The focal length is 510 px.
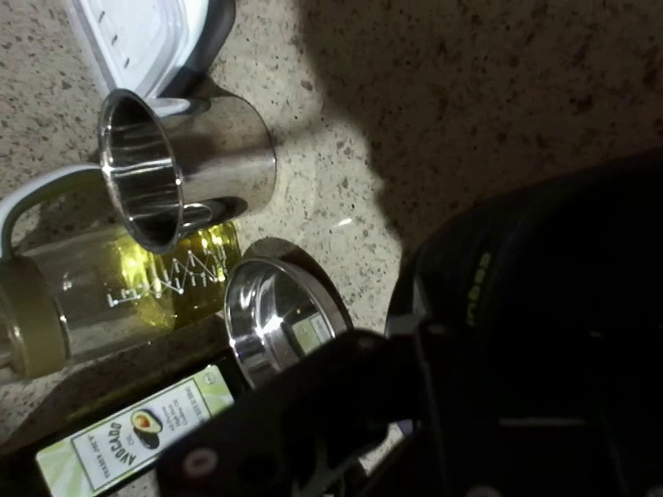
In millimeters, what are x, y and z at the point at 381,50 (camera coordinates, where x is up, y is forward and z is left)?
(106, 270, -27)

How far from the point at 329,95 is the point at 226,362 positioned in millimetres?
239

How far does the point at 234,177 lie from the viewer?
333mm

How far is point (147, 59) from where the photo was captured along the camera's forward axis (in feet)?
1.368

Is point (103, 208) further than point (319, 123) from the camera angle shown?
Yes

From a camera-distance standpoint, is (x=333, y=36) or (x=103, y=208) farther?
(x=103, y=208)

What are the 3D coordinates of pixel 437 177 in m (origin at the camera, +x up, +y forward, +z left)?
(0.038, 0.267, -0.057)

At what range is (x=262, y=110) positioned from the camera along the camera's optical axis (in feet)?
1.163

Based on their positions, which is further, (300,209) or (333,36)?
(300,209)

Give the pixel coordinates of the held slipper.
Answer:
(532, 228)

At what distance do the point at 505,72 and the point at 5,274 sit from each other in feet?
1.050

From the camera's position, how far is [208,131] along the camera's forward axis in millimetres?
321

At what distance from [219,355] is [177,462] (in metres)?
0.355

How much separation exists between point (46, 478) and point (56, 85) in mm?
330

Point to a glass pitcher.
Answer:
[117,289]

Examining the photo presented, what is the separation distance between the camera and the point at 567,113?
21.3 centimetres

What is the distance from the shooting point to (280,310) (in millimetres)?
402

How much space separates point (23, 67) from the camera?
45.5 cm

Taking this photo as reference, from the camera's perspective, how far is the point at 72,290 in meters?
0.346
